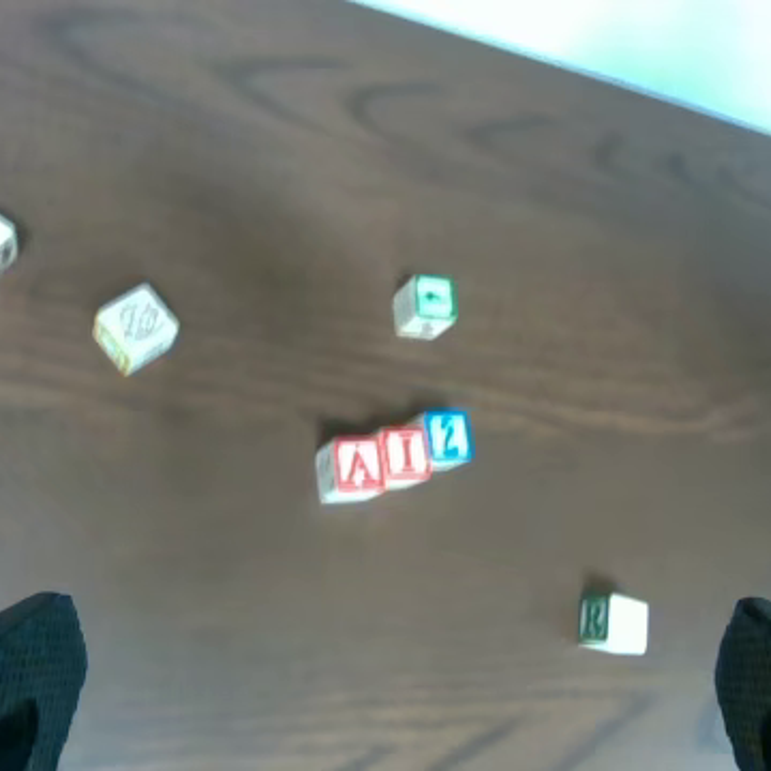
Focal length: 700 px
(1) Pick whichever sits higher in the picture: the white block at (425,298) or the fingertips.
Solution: the white block at (425,298)
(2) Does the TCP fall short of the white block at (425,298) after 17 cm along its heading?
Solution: yep
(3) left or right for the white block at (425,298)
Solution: right
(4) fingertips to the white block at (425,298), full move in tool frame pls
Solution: 1.8 cm right, 7.3 cm down, 35.5 cm forward
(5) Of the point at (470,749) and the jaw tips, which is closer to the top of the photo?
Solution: the jaw tips
